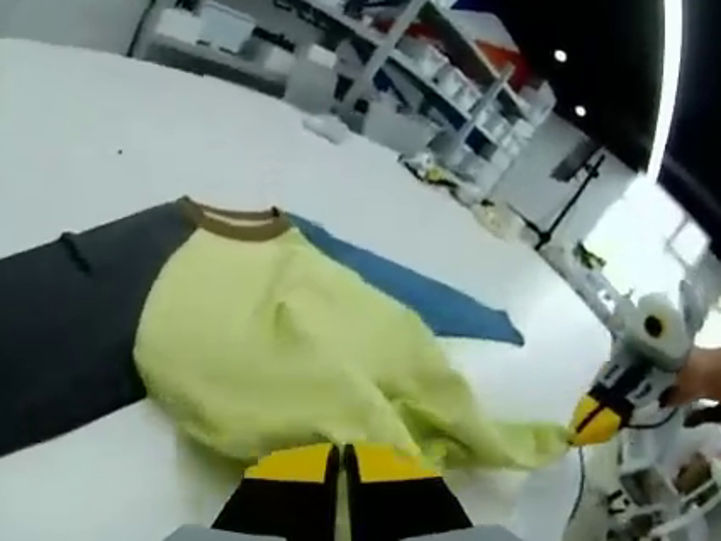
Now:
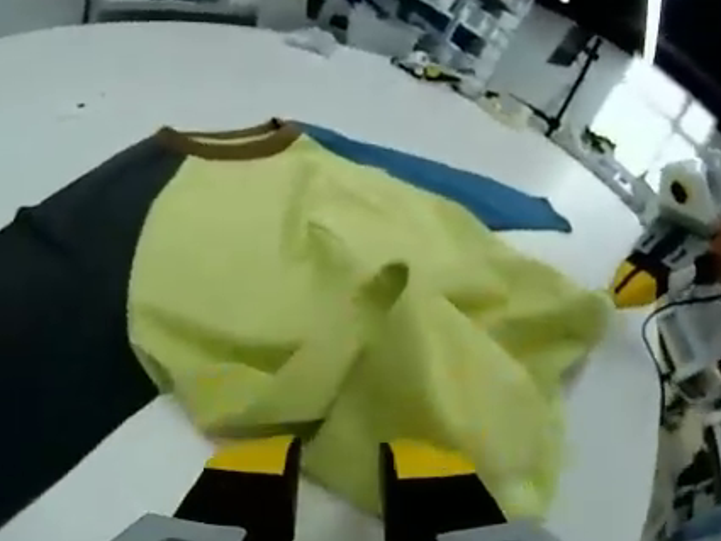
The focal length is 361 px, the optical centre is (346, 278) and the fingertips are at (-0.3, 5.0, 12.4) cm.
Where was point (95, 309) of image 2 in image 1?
[111, 330]
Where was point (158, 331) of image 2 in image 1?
[155, 359]
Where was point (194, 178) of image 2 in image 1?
[199, 250]
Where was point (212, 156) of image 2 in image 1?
[217, 232]
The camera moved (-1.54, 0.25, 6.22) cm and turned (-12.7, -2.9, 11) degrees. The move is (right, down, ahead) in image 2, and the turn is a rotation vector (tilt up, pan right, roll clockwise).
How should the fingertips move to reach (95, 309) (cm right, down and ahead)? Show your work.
Match in image 1: (111, 330)
Lens distortion: significant, but it mostly cancels in the depth
Corrected for the turn = (111, 330) rotated by (12.7, 2.9, -11) degrees = (146, 290)
Parallax in x = 146 - 95 = 51 px
Pixels from centre = 146 - 346 = -200 px
Depth = (focal length × move right - pixels from centre × move ahead) / parallax = (361 × (-1.54) - (-200) × 6.22) / 51 = (-555.94 - (-1244)) / 51 = 688.06 / 51 = 13.5 cm
Right of the camera ≈ -11.4 cm
Down from the camera ≈ 1.4 cm
From the fingertips = (right, down, depth) - fingertips = (-11.4, 1.4, 13.5) - (-0.3, 5.0, 12.4) = (-11.1, -3.6, 1.1) cm
Would the fingertips close on that exact spot? no
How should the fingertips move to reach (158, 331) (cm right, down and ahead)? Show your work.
Match in image 1: (155, 359)
Lens distortion: too large to triangulate
Depth ≈ 14.1 cm
Right of the camera ≈ -8.2 cm
Down from the camera ≈ 2.3 cm
From the fingertips = (right, down, depth) - fingertips = (-8.2, 2.3, 14.1) - (-0.3, 5.0, 12.4) = (-7.9, -2.7, 1.7) cm
Would the fingertips close on that exact spot? no
